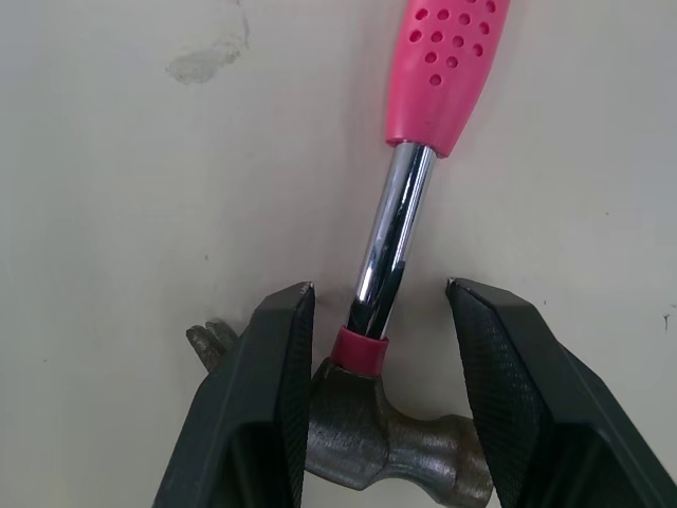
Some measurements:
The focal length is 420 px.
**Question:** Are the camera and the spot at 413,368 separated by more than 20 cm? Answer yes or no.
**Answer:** no

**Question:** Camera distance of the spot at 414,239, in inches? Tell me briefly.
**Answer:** The range from the camera to the spot at 414,239 is 4.0 in.

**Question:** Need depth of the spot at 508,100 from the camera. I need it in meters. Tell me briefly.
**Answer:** The camera sees the spot at 508,100 at a depth of 0.097 m.

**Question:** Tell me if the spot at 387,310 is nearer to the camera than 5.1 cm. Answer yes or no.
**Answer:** no

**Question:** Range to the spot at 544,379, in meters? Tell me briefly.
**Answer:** The z-distance from the camera to the spot at 544,379 is 0.060 m.

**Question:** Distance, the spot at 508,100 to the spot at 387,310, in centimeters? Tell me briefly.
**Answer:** A string stretched from the spot at 508,100 to the spot at 387,310 would measure 5.7 cm.

